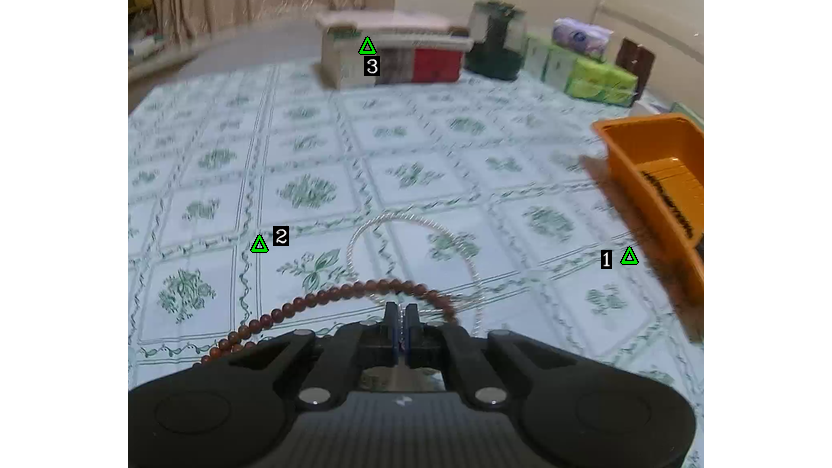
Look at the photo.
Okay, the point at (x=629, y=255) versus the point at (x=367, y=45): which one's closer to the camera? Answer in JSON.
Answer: {"result": "point at (x=629, y=255)"}
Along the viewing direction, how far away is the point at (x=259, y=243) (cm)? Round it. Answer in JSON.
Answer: {"result_cm": 20}
